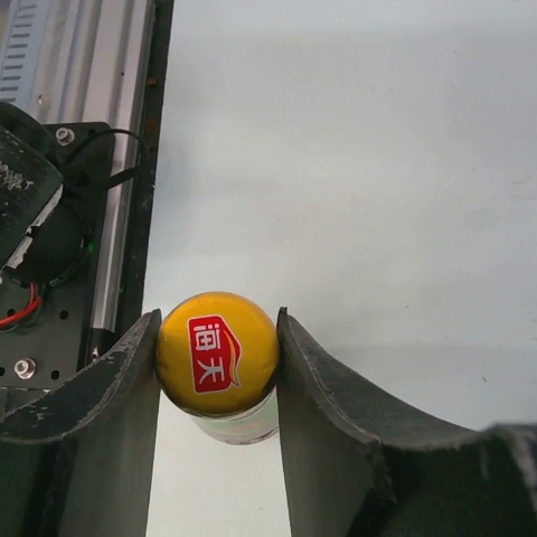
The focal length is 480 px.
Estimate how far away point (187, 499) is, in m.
0.293
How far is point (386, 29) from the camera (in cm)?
36.2
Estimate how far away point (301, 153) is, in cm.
34.5
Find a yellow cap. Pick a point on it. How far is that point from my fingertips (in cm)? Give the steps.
Where the fingertips would meet: at (219, 323), depth ≈ 14.9 cm
Yellow cap: at (218, 349), depth ≈ 12.1 cm
Ahead = object depth - fingertip depth = 12.1 - 14.9 = -2.8 cm
Right of the fingertips ≈ 0.0 cm
Down from the fingertips ≈ 0.3 cm
Straight-line distance = √(ahead² + right² + down²) = √((-2.8)² + 0.0² + 0.3²) = 2.8 cm
